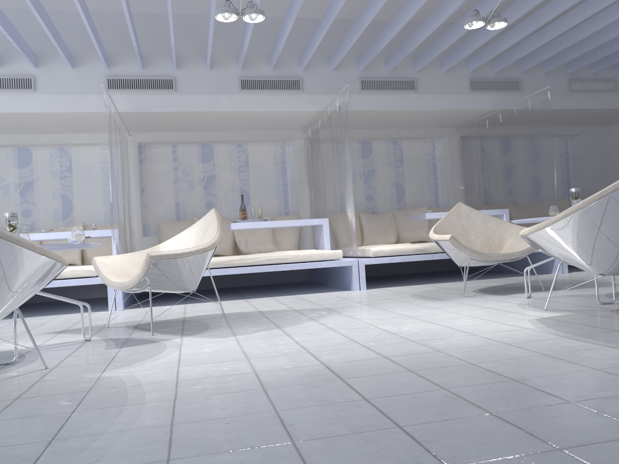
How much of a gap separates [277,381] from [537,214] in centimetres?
499

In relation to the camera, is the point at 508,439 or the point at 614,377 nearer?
the point at 508,439

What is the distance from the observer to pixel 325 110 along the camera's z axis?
6170 millimetres

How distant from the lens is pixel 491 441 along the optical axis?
115 cm

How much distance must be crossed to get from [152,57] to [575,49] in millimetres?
4805

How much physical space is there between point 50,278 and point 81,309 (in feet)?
3.33

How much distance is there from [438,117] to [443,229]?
2.84 metres

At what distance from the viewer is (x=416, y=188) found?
25.1 ft

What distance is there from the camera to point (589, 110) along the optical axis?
705 centimetres

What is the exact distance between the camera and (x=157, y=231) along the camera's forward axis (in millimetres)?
6859

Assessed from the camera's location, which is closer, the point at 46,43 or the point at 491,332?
the point at 491,332

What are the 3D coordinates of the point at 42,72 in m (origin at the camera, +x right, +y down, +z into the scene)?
(-2.75, -1.64, 5.52)

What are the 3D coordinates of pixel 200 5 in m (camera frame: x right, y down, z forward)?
(-1.15, -2.40, 5.69)

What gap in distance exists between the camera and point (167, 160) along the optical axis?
6.92m

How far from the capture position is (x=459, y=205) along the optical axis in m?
4.71

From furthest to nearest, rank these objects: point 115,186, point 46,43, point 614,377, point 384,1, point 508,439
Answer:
point 46,43 > point 115,186 > point 384,1 > point 614,377 > point 508,439

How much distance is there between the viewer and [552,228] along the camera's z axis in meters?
2.66

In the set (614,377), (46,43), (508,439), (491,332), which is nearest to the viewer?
(508,439)

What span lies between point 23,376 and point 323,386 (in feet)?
4.15

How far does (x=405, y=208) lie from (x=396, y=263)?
83 centimetres

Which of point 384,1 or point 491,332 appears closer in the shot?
point 491,332

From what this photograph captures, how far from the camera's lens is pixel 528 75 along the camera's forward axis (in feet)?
22.1

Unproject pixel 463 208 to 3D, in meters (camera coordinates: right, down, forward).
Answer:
(1.35, -0.21, 4.69)
